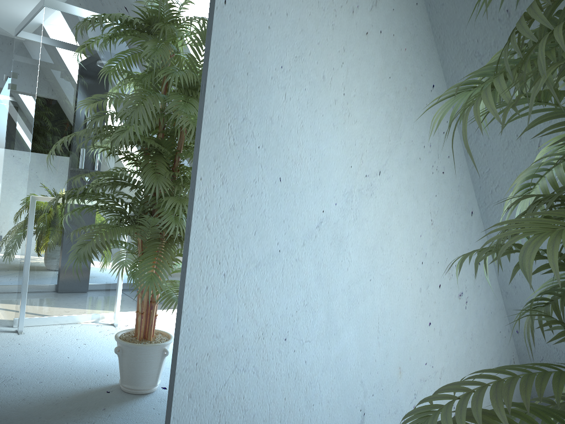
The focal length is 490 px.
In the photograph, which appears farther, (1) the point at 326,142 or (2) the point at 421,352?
(2) the point at 421,352

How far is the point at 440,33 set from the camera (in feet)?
6.19

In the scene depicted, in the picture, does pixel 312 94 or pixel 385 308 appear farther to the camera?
pixel 385 308

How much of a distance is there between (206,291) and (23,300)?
466 millimetres

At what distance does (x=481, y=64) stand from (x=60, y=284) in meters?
1.61

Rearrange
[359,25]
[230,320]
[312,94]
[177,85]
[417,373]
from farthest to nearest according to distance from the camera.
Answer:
1. [417,373]
2. [359,25]
3. [312,94]
4. [230,320]
5. [177,85]

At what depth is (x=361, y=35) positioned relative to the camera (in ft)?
5.51

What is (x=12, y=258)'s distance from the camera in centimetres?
110

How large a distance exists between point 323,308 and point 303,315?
0.09 metres

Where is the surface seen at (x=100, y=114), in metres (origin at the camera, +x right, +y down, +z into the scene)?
(-0.44, -0.24, 1.19)

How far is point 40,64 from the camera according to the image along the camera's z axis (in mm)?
1098

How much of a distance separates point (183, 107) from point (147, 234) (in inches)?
14.0

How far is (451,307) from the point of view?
7.10 feet

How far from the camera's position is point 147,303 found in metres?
1.31

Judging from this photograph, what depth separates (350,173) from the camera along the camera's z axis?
1.70 meters

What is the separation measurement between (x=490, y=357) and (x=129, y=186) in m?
2.00

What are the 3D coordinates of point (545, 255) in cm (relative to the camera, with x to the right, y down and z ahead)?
(114, 19, 211)

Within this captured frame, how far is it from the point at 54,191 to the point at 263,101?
2.08 feet

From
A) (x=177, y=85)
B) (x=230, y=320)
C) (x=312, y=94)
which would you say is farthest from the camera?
(x=312, y=94)

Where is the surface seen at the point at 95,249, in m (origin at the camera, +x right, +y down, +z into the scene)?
(-0.46, 0.09, 1.21)

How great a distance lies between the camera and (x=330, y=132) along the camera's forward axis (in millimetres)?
1630

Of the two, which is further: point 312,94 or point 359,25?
point 359,25

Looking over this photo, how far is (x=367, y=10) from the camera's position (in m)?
1.69
